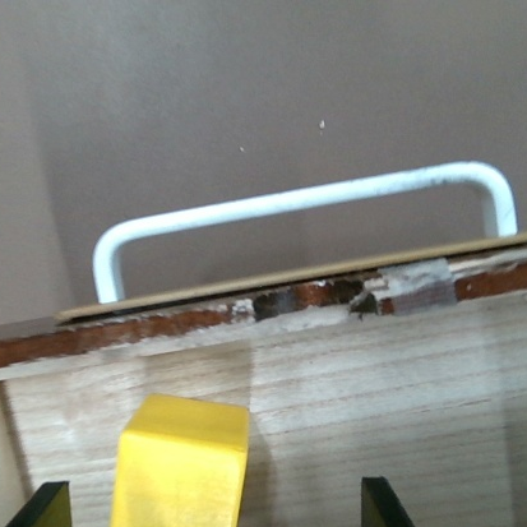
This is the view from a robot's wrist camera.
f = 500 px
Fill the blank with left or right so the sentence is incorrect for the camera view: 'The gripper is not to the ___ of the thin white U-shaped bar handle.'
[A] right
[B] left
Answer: [B]
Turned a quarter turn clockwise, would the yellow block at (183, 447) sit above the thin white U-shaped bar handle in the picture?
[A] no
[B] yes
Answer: [B]
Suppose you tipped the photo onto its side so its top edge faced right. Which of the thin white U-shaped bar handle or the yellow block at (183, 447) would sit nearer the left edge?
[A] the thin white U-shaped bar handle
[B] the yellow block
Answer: [B]
